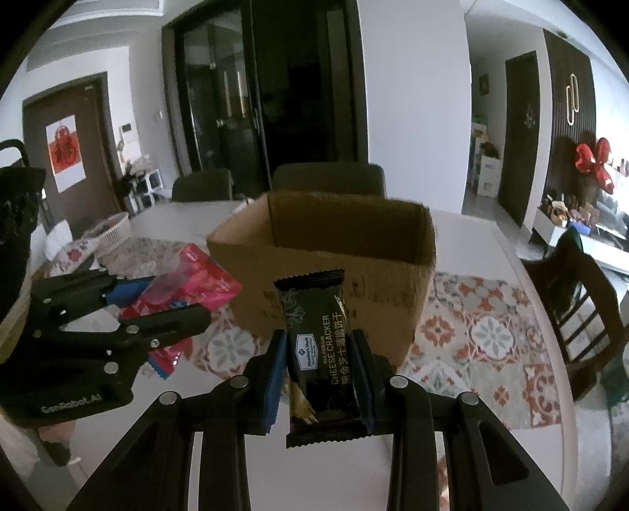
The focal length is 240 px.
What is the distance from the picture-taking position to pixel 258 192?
1.769 m

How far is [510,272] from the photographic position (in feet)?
1.245

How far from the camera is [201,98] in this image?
1.380m

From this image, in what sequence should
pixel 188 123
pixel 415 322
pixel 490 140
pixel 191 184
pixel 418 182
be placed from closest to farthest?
pixel 415 322
pixel 191 184
pixel 418 182
pixel 188 123
pixel 490 140

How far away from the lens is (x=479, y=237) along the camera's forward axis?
493 millimetres

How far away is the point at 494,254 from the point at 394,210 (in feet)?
1.054

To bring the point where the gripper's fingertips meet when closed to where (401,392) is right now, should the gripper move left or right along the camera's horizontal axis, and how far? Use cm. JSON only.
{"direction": "right", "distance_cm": 2.6}

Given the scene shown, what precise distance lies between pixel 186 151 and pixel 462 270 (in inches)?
84.17

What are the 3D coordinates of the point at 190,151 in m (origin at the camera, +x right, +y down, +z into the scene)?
(-1.083, -1.007, 1.666)

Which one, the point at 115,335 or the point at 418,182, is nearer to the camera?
the point at 115,335

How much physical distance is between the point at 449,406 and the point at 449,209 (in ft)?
4.961

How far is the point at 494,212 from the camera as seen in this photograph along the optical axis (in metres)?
2.381

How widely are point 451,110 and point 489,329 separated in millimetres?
1247

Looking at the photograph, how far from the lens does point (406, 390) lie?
6.9 cm

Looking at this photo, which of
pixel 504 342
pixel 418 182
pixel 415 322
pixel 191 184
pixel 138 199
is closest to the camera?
pixel 415 322

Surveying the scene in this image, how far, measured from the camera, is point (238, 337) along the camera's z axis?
1.062 ft

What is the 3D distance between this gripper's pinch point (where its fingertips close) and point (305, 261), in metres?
0.091

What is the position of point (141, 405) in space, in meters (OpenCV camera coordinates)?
(-0.238, 0.182, 0.222)

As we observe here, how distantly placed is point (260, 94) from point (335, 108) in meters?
0.530

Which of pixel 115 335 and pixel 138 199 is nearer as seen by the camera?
pixel 115 335

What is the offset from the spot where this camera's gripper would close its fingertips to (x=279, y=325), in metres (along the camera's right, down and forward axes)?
(-0.048, 0.030, 0.156)

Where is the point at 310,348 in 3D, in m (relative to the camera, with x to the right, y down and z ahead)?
(-0.004, 0.037, 0.112)

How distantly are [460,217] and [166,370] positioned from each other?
71.0cm

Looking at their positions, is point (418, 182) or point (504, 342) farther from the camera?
point (418, 182)

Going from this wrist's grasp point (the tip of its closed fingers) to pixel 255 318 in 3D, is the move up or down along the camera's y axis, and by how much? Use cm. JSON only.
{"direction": "down", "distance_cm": 2.3}

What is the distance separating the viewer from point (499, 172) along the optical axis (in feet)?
8.015

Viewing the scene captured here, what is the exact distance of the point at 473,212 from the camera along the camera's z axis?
237.2cm
